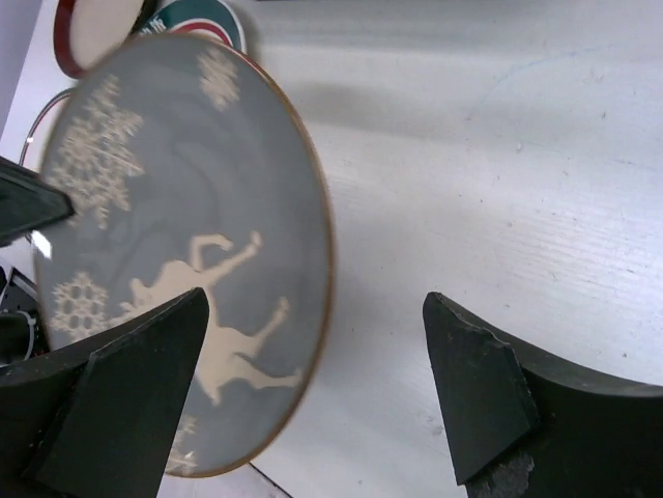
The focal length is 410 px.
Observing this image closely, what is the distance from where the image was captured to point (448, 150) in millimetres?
275

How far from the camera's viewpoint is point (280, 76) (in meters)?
0.359

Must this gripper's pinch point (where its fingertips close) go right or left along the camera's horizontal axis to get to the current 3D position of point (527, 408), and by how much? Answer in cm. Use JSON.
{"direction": "right", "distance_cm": 4.1}

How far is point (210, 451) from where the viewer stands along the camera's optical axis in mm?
186

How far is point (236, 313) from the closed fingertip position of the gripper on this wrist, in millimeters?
53

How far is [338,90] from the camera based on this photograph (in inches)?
12.83

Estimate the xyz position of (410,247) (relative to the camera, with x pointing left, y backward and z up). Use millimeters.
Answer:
(-54, -280, 5)

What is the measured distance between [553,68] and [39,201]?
32.2 cm

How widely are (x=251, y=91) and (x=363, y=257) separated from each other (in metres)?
0.159

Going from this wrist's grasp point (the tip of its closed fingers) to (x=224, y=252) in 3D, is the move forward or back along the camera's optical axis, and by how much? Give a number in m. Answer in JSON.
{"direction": "forward", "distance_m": 0.040}

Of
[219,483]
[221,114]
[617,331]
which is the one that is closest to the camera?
[221,114]

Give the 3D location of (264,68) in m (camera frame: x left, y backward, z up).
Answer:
(0.061, -0.369, 0.170)

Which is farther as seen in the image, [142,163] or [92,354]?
[142,163]

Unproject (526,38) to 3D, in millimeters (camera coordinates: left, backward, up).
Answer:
(-126, -259, 139)

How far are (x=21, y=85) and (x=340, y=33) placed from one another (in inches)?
22.34

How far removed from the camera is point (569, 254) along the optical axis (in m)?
0.228

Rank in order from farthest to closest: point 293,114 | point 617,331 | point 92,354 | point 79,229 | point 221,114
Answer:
point 79,229 > point 617,331 > point 221,114 > point 293,114 > point 92,354

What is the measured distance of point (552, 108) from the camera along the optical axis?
246 millimetres

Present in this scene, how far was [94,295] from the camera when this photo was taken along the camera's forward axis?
0.237 m

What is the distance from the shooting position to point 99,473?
83 millimetres

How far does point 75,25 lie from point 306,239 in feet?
1.952

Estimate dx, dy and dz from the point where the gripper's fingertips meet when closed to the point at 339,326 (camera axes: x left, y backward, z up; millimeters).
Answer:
(-12, -150, -36)

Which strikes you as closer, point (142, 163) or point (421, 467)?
point (142, 163)

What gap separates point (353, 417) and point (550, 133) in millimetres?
226

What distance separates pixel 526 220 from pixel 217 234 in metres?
0.181

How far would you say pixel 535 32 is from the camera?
0.842 feet
